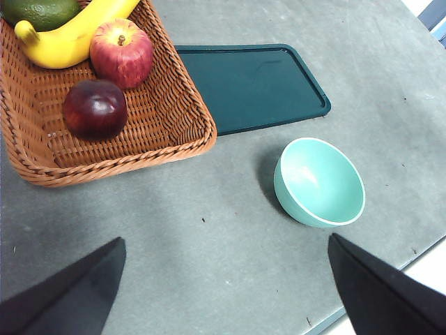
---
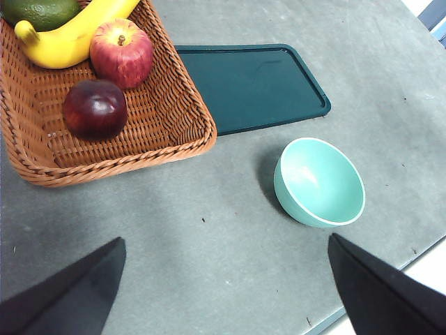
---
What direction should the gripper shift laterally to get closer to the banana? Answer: Left
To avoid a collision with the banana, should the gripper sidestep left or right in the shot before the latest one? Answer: Right
